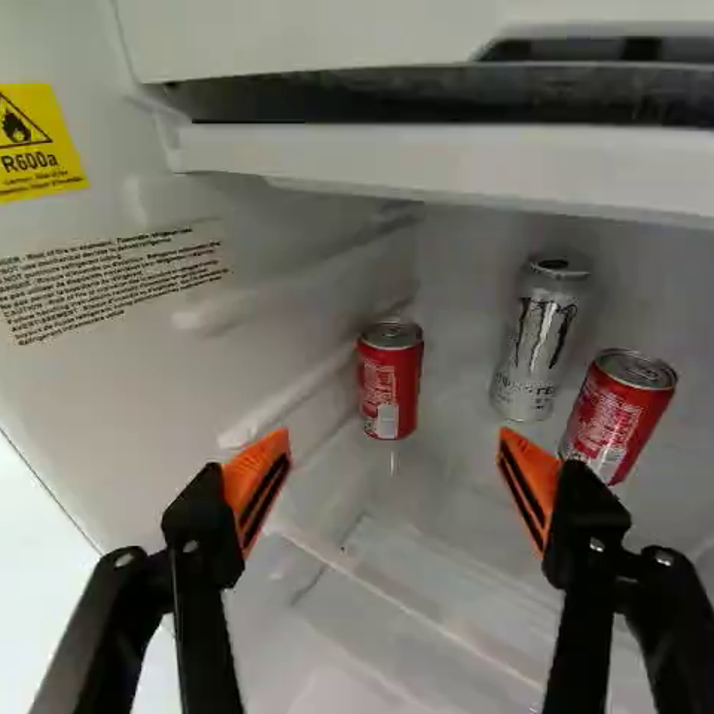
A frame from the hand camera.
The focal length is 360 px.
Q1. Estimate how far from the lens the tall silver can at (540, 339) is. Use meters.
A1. 0.302 m

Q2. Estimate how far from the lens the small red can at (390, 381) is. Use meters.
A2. 0.294 m

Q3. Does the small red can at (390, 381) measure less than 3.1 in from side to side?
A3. yep

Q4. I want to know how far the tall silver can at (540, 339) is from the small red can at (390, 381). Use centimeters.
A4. 13.2 cm

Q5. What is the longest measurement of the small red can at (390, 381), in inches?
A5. 4.3 in

